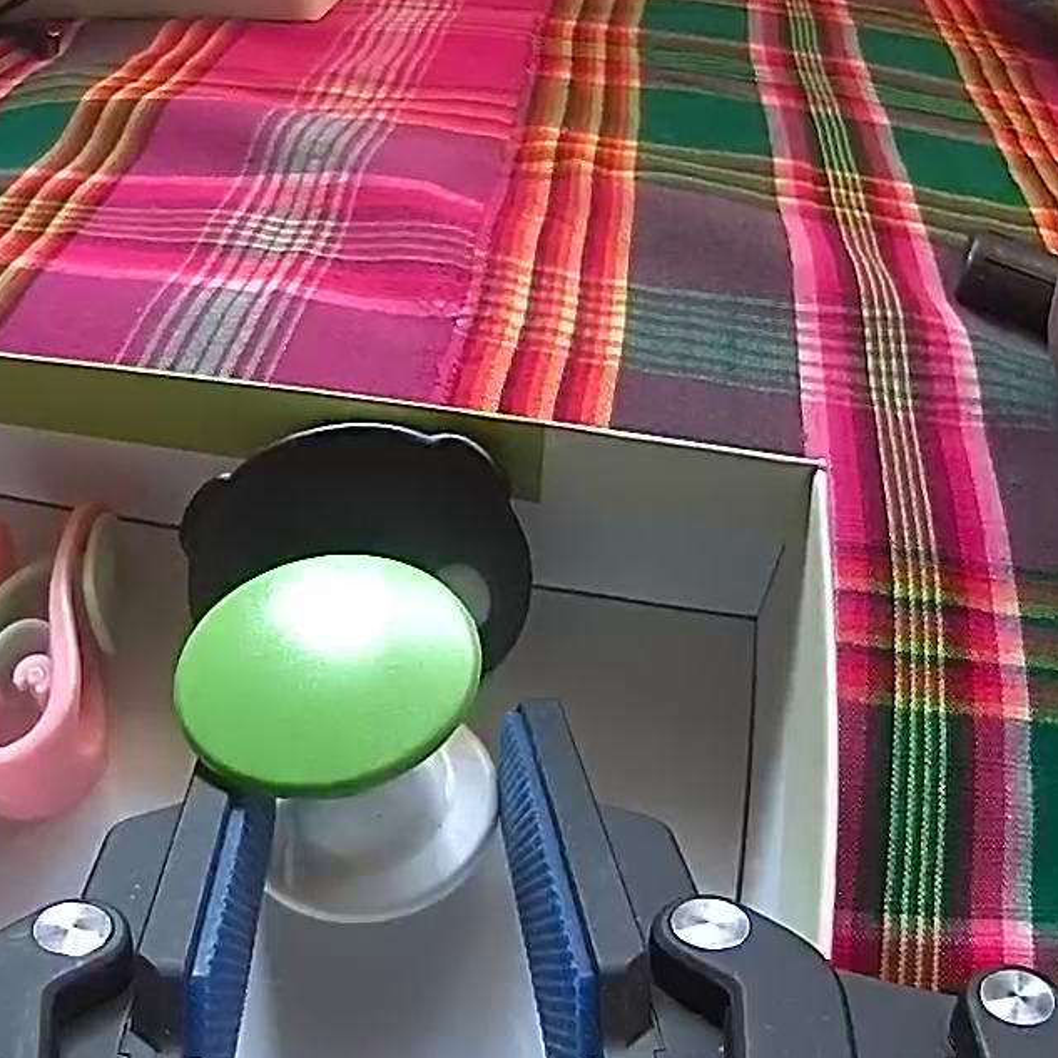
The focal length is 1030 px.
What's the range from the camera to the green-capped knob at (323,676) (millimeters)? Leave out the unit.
102
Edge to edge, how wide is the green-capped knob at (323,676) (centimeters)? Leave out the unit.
3
